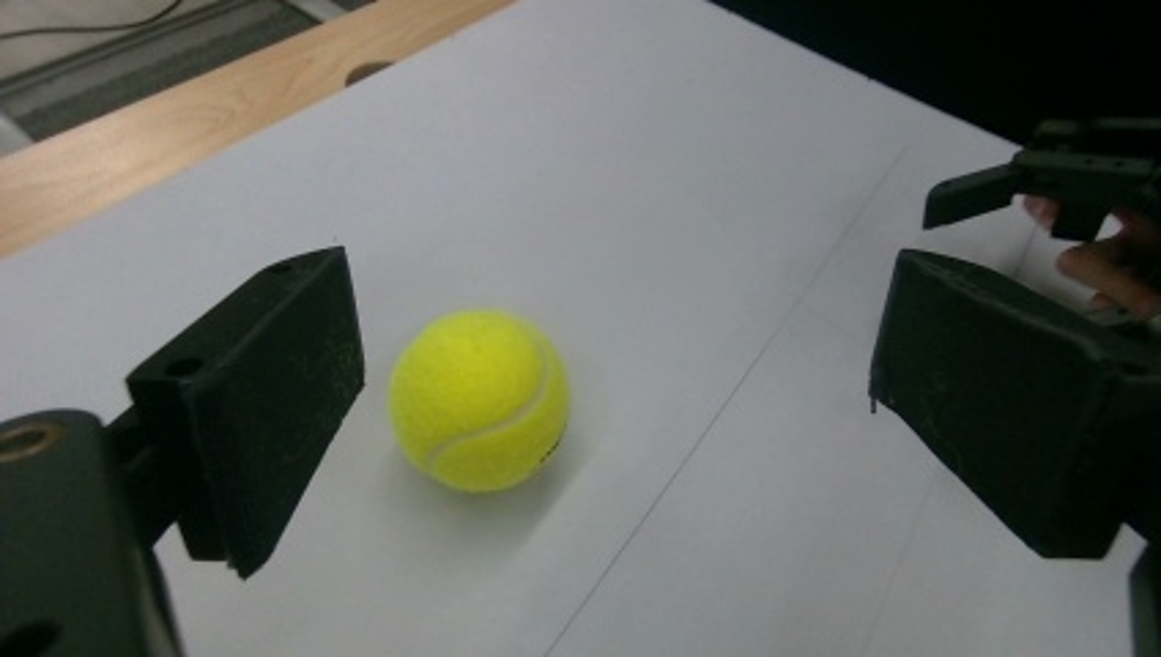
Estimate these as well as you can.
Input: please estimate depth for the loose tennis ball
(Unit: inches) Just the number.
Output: 7.6
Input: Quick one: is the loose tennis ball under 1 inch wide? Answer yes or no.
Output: No
